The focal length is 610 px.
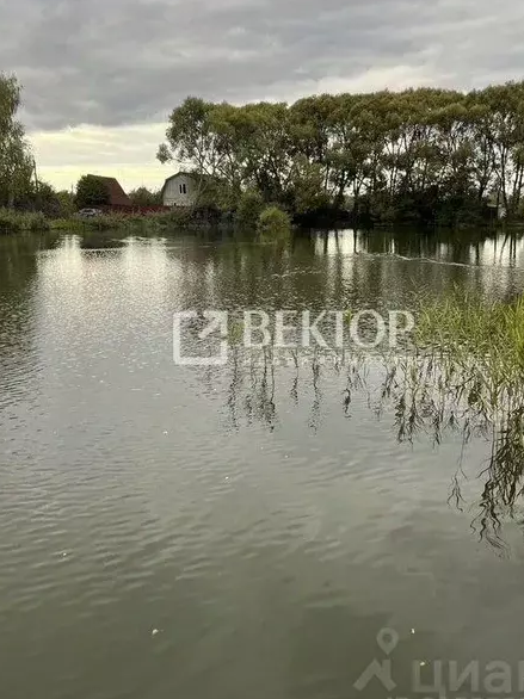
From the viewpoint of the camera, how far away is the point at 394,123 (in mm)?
53949

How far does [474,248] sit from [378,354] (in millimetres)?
25412

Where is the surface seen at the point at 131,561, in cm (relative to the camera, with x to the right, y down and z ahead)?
(-117, 191, 559)

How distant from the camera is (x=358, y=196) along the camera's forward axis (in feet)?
193

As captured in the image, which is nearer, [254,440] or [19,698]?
[19,698]

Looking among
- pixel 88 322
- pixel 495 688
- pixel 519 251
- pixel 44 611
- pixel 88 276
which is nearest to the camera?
pixel 495 688

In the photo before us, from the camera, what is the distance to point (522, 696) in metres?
3.94

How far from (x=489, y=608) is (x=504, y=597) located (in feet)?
0.71

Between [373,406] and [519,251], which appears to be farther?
[519,251]

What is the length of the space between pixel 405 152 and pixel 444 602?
56749 mm

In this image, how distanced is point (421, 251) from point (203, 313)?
20.0 m

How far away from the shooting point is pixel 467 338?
10.5 metres

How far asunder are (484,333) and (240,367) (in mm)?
4409

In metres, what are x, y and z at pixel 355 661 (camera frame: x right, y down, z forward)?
(0.67, 2.22, 4.34)

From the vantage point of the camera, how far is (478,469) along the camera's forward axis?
713 centimetres

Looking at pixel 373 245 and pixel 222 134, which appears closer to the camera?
pixel 373 245

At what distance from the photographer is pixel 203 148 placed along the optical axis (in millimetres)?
60593

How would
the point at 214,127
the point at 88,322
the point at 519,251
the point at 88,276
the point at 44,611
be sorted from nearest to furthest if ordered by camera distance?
the point at 44,611 < the point at 88,322 < the point at 88,276 < the point at 519,251 < the point at 214,127

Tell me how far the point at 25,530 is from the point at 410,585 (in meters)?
3.71

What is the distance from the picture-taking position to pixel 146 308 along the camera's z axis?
56.2ft

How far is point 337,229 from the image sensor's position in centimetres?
5488

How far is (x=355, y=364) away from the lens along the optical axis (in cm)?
1115

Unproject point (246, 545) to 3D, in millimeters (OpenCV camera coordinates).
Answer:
(-141, 1845, 5761)
